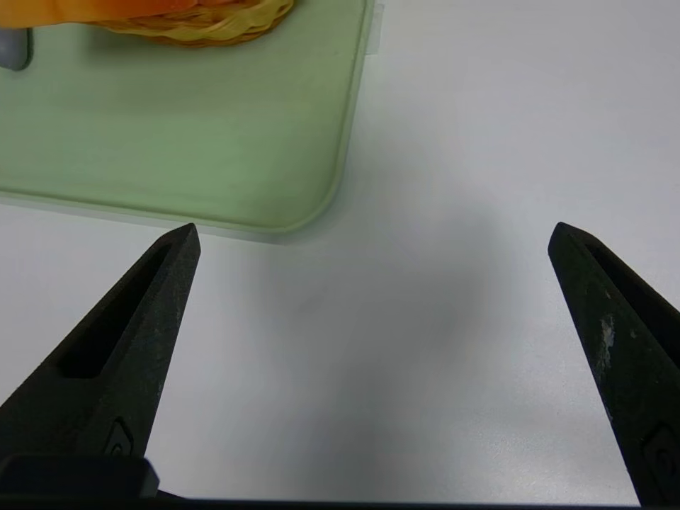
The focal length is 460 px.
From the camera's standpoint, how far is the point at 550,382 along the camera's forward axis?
20.6cm

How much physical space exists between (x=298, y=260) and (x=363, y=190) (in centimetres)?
5.0

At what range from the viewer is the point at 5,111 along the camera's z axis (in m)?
0.307

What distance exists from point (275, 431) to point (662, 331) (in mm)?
189

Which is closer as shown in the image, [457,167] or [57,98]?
[457,167]

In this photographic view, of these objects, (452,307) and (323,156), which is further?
(323,156)

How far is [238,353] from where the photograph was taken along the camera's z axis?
24.2cm

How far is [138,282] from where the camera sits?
0.311 ft

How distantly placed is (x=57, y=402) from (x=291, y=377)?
0.173 meters

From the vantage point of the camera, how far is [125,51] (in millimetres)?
291

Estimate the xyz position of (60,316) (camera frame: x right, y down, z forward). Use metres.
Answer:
(-0.168, 0.037, 0.272)

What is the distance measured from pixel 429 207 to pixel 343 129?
0.205ft

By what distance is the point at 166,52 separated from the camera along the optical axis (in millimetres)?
283

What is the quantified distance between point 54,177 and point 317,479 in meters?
0.242

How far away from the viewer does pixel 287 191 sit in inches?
9.82

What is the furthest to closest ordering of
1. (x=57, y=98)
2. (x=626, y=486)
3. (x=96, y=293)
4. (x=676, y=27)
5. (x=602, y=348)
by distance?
(x=57, y=98) > (x=96, y=293) > (x=676, y=27) > (x=626, y=486) > (x=602, y=348)

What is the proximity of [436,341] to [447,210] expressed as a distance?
0.210 ft

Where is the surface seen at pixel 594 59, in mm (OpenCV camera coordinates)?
(124, -95, 225)

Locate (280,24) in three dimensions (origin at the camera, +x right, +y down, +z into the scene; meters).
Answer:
(-0.035, -0.134, 0.267)

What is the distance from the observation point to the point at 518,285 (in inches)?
8.49

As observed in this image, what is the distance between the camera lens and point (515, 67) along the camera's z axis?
23.3 centimetres

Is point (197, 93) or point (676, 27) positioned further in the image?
point (197, 93)

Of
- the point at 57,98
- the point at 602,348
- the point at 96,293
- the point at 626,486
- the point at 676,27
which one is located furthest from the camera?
the point at 57,98
